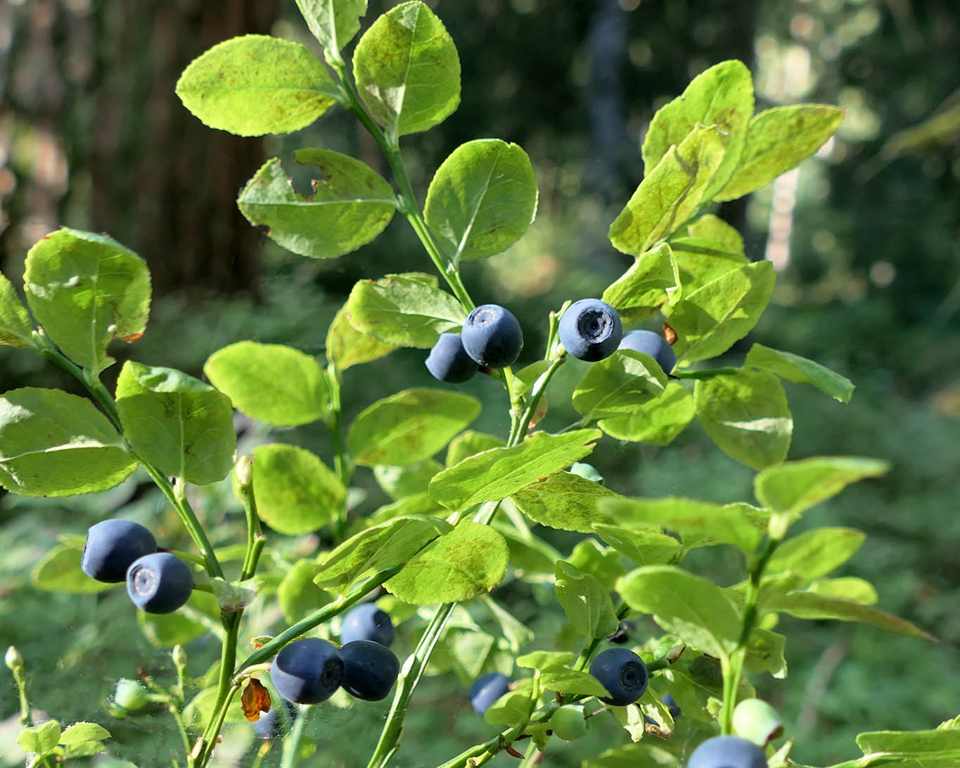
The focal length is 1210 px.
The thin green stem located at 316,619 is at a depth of 13.3 centimetres.
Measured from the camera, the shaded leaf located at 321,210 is 16.3 centimetres away.
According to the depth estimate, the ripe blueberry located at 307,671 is 13.9 centimetres from the camera.
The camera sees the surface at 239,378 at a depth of 17.6 centimetres.
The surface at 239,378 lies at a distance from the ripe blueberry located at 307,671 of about 5.2 centimetres.
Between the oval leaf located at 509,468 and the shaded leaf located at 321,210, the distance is 5.3 centimetres.
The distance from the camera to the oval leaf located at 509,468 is 12.8 centimetres.
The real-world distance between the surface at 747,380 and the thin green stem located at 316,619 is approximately 6.1 centimetres.
